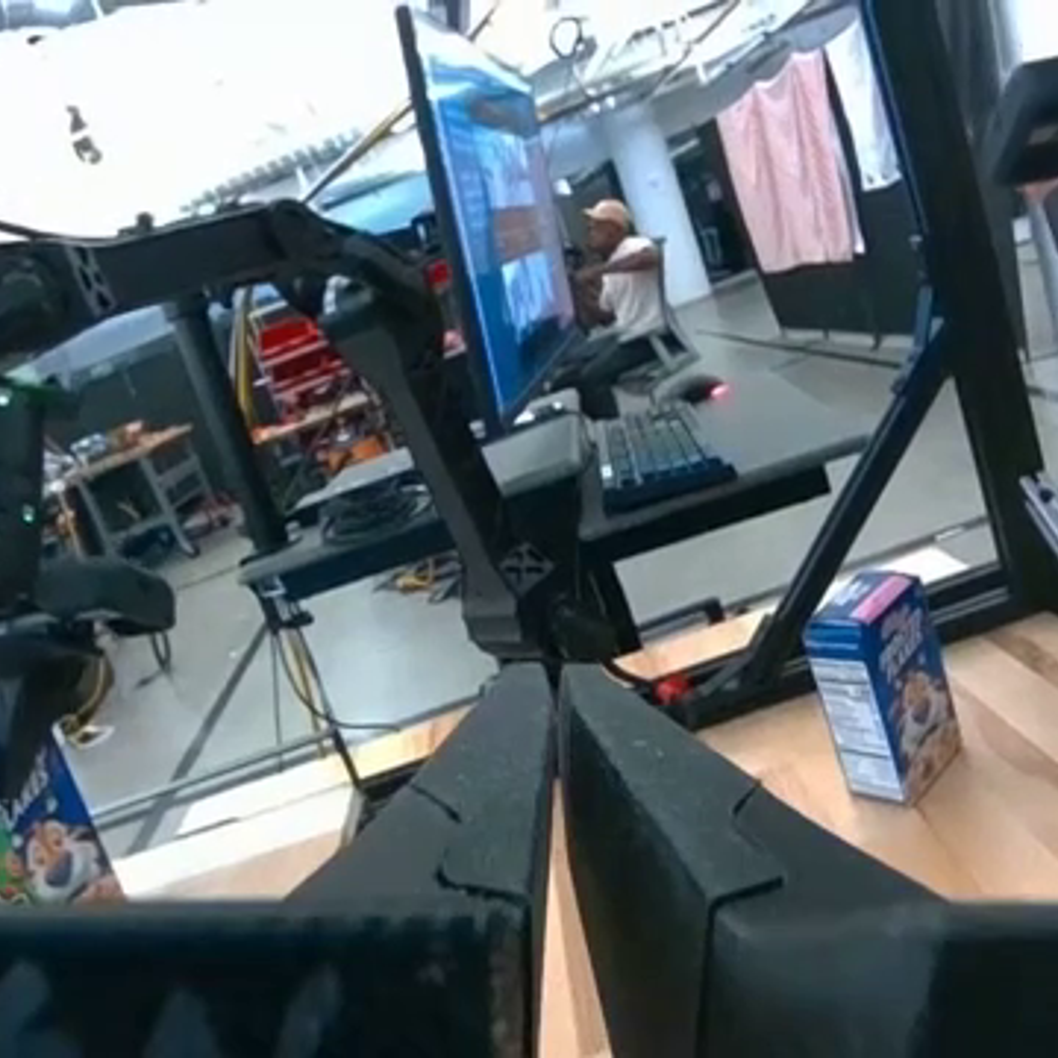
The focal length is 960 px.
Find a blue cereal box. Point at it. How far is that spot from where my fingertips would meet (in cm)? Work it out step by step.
Where the fingertips would meet: at (555, 704), depth ≈ 11.0 cm
Blue cereal box: at (874, 645), depth ≈ 54.6 cm
Forward = object depth − fingertip depth = 54.6 − 11.0 = 43.6 cm
Right of the fingertips ≈ 22.4 cm
Down from the fingertips ≈ 4.3 cm
Straight-line distance = √(forward² + right² + down²) = √(43.6² + 22.4² + 4.3²) = 49.2 cm
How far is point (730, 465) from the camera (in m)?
1.134
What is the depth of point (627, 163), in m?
4.862
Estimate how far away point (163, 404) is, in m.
5.210
